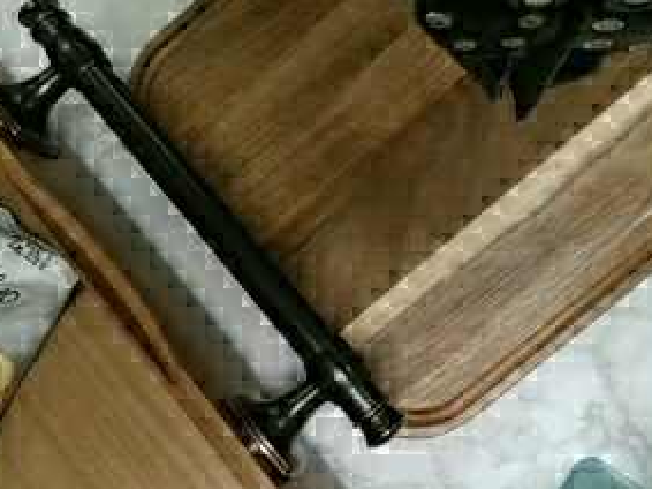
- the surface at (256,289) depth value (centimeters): 37.9
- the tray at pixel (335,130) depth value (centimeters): 45.3
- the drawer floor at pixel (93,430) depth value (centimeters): 45.1
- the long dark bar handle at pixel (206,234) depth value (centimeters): 38.7
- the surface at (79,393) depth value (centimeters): 45.3
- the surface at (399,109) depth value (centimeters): 44.8
